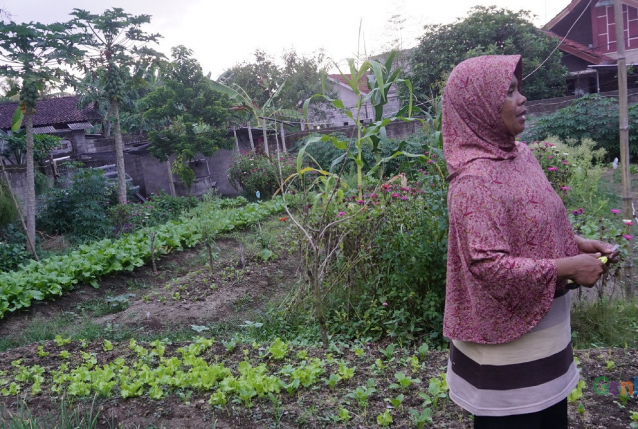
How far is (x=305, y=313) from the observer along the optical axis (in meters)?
4.29

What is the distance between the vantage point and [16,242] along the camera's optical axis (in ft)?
29.7

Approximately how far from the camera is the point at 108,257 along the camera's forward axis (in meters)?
6.39

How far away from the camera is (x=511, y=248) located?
155cm

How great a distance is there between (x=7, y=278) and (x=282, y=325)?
3.38 m

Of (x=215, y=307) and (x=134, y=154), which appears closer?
(x=215, y=307)

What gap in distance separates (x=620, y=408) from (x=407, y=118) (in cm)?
319

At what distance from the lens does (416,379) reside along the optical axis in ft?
8.96

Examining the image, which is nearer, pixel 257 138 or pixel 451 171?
pixel 451 171

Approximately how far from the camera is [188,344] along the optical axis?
384 cm

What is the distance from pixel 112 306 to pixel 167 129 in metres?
9.89

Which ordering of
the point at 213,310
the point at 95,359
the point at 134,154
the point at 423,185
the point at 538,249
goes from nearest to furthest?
the point at 538,249 < the point at 95,359 < the point at 423,185 < the point at 213,310 < the point at 134,154

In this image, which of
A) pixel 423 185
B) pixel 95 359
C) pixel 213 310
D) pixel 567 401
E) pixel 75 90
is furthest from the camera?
pixel 75 90

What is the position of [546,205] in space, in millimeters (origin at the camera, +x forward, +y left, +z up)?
(1570, -680, 28)

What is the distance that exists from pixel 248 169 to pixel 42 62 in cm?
643

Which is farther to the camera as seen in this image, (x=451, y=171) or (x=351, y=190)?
(x=351, y=190)

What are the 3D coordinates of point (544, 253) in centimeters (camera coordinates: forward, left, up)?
(158, -68, -12)

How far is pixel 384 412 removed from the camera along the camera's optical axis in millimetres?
2461

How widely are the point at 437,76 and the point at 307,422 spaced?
50.3ft

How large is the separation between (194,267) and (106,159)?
1016 centimetres

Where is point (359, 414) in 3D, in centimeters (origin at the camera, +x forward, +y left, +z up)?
(247, -19, -94)

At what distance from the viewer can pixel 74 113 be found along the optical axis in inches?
788

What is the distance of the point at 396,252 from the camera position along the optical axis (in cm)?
379
